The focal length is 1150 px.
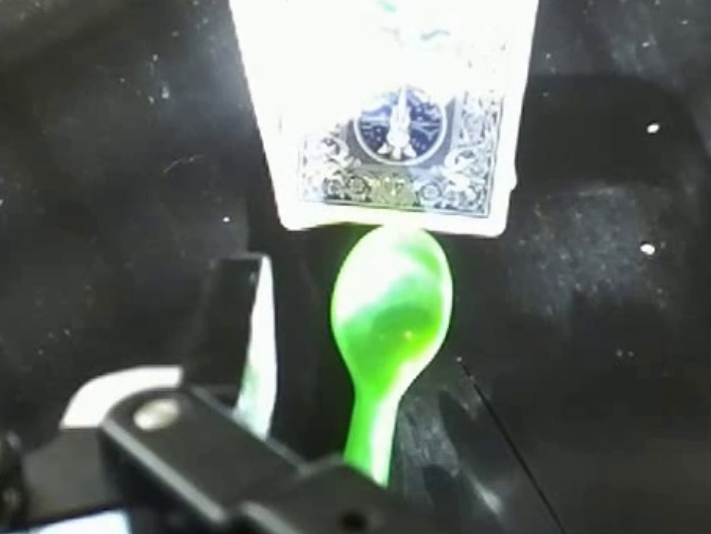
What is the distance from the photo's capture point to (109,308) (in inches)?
13.44

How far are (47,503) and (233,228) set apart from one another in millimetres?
216

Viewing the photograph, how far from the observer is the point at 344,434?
35.6 centimetres

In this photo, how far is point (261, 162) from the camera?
1.038ft

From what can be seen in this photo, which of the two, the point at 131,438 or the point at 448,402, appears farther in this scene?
the point at 448,402

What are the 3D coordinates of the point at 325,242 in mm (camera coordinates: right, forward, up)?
(-8, 326, 7)

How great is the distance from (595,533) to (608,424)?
0.040 metres

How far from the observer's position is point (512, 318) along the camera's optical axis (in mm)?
333

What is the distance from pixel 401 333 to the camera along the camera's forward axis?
1.037 ft

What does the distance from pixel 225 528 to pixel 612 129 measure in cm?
23.1

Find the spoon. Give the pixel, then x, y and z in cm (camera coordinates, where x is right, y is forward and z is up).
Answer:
[394,319], at (1.1, 31.5, -1.4)

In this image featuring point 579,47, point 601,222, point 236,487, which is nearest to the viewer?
point 236,487

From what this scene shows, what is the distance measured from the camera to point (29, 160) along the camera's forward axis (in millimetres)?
321

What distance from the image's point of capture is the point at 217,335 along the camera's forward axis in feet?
0.441

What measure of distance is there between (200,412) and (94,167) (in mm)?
215

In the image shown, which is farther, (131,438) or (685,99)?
(685,99)

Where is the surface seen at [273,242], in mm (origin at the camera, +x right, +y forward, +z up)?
(-23, 328, 7)

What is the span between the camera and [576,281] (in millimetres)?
327
